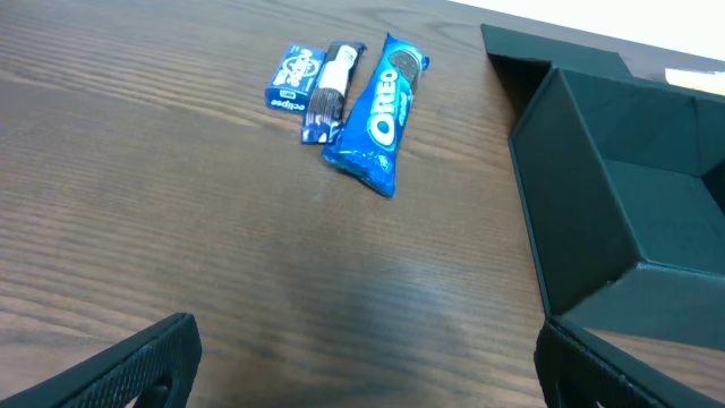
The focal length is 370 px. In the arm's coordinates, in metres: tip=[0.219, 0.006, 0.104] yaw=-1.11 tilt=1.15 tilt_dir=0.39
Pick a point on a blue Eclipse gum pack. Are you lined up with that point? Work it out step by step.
Blue Eclipse gum pack: pixel (288, 92)
Where the gripper would land if lowered straight down: below the picture
Error right in the picture ≈ -0.049 m
Error up in the picture ≈ 0.233 m
Picture right, in the arm's axes = (cos(yaw), sin(yaw)) = (cos(-1.11), sin(-1.11)) = (0.445, -0.896)
Picture up, in the arm's axes = (-sin(yaw), cos(yaw)) = (0.896, 0.445)
Move = error right × picture right + error up × picture up = -0.049 × (0.445, -0.896) + 0.233 × (0.896, 0.445) = (0.187, 0.148) m
Goal = tip + move = (0.219, 0.006) + (0.187, 0.148) = (0.406, 0.154) m
Length of the move = √(0.187² + 0.148²) = 0.238 m
Lined up (within 0.02 m)? 0.238 ≥ 0.02, so no
